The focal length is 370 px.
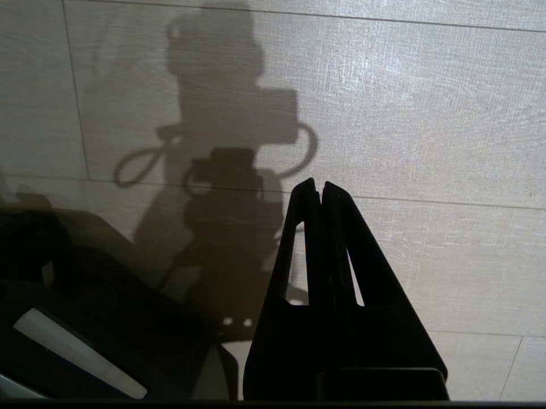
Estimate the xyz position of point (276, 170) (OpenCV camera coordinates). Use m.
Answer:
(0.004, -0.040, 0.434)

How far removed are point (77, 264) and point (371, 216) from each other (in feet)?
1.273

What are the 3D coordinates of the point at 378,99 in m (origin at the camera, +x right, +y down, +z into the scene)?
(0.115, -0.115, 0.395)

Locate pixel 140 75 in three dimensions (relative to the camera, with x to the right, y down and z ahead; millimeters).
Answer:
(-143, -140, 405)

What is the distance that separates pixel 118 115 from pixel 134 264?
19.3cm

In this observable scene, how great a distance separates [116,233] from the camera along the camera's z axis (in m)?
0.480

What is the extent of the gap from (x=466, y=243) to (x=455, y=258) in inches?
0.92

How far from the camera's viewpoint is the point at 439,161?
413mm

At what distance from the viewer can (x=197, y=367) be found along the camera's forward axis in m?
0.431

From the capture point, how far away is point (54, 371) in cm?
26.4

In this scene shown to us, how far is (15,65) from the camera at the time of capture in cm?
41.1

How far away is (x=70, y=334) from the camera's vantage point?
0.962 ft

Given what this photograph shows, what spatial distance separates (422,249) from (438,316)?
107 millimetres

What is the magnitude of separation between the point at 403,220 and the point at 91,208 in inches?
15.21

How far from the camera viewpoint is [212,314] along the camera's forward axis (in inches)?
20.26

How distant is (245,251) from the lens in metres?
0.475

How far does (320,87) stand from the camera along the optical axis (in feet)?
1.298

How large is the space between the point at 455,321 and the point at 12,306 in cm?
49.5
